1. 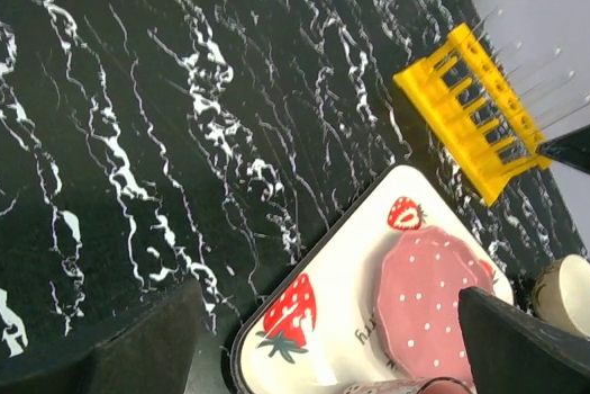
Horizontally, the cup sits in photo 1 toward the right.
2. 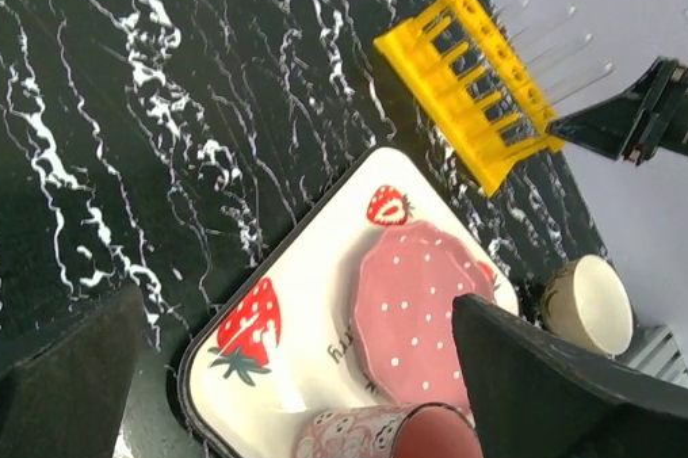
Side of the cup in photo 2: right.
